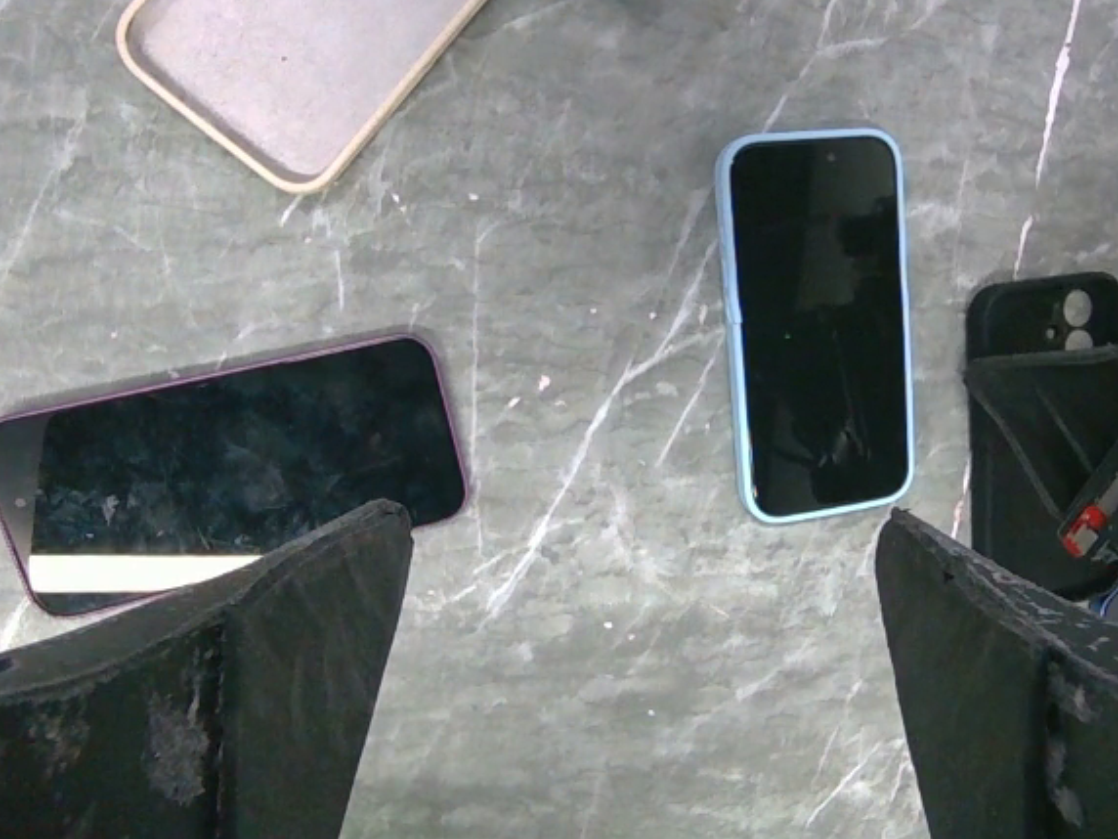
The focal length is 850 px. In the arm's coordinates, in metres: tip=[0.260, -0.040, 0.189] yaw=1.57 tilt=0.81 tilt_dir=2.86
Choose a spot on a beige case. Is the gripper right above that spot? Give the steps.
Beige case: pixel (282, 40)
Spot straight below the gripper: (527, 413)
Gap right in the image ≈ -0.080 m
Gap up in the image ≈ 0.127 m
Image right, in the arm's axes = (cos(yaw), sin(yaw)) = (cos(1.57), sin(1.57)) = (0.001, 1.000)
Image up, in the arm's axes = (-sin(yaw), cos(yaw)) = (-1.000, 0.001)
Move = gap right × image right + gap up × image up = -0.080 × (0.001, 1.000) + 0.127 × (-1.000, 0.001) = (-0.127, -0.080) m
Goal = tip + move = (0.260, -0.040) + (-0.127, -0.080) = (0.133, -0.120) m
Distance to move = √((-0.127)² + (-0.080)²) = 0.150 m
Lined up (within 0.02 m)? 0.150 ≥ 0.02, so no
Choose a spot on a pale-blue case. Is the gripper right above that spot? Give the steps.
Pale-blue case: pixel (812, 133)
Spot straight below the gripper: (527, 413)
Gap right in the image ≈ 0.107 m
Gap up in the image ≈ 0.106 m
Image right, in the arm's axes = (cos(yaw), sin(yaw)) = (cos(1.57), sin(1.57)) = (0.001, 1.000)
Image up, in the arm's axes = (-sin(yaw), cos(yaw)) = (-1.000, 0.001)
Move = gap right × image right + gap up × image up = 0.107 × (0.001, 1.000) + 0.106 × (-1.000, 0.001) = (-0.106, 0.107) m
Goal = tip + move = (0.260, -0.040) + (-0.106, 0.107) = (0.154, 0.067) m
Distance to move = √((-0.106)² + 0.107²) = 0.151 m
Lined up (within 0.02 m)? 0.151 ≥ 0.02, so no
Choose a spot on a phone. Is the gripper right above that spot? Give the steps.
Phone: pixel (812, 186)
Spot straight below the gripper: (527, 413)
Gap right in the image ≈ 0.107 m
Gap up in the image ≈ 0.087 m
Image right, in the arm's axes = (cos(yaw), sin(yaw)) = (cos(1.57), sin(1.57)) = (0.001, 1.000)
Image up, in the arm's axes = (-sin(yaw), cos(yaw)) = (-1.000, 0.001)
Move = gap right × image right + gap up × image up = 0.107 × (0.001, 1.000) + 0.087 × (-1.000, 0.001) = (-0.087, 0.107) m
Goal = tip + move = (0.260, -0.040) + (-0.087, 0.107) = (0.173, 0.067) m
Distance to move = √((-0.087)² + 0.107²) = 0.138 m
Lined up (within 0.02 m)? 0.138 ≥ 0.02, so no
